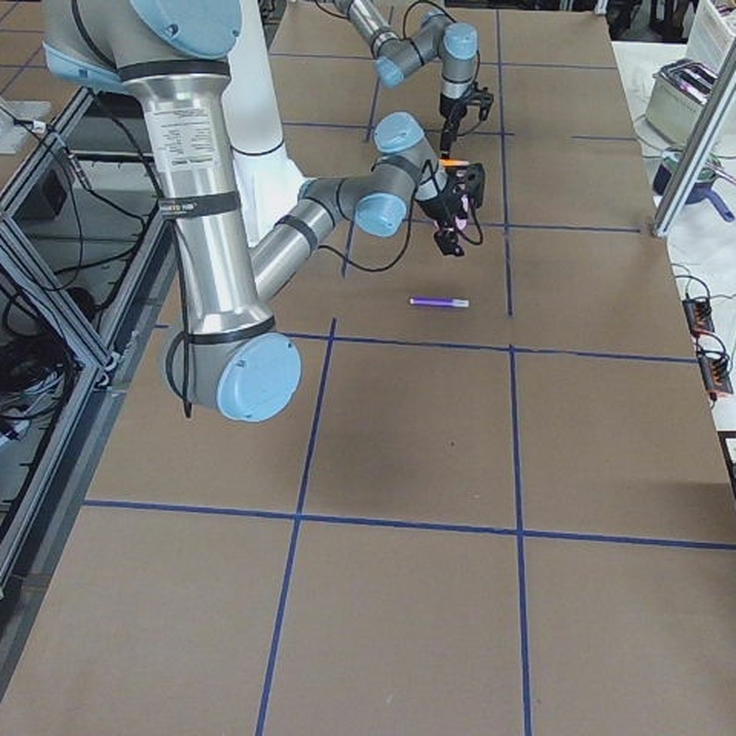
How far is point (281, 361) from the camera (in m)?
0.72
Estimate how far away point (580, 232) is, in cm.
145.0
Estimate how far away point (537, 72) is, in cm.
189.4
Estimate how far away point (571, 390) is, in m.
1.18
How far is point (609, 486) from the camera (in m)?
1.06
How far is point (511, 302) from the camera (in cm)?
131.6
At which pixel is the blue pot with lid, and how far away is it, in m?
(703, 190), 1.610 m
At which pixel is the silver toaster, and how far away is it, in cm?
(678, 92), 173.9 cm
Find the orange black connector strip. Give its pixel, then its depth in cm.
(715, 367), 128.9 cm
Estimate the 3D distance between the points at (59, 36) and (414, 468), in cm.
83.4
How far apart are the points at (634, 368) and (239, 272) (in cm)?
88.3
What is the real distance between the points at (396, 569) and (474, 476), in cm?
22.6
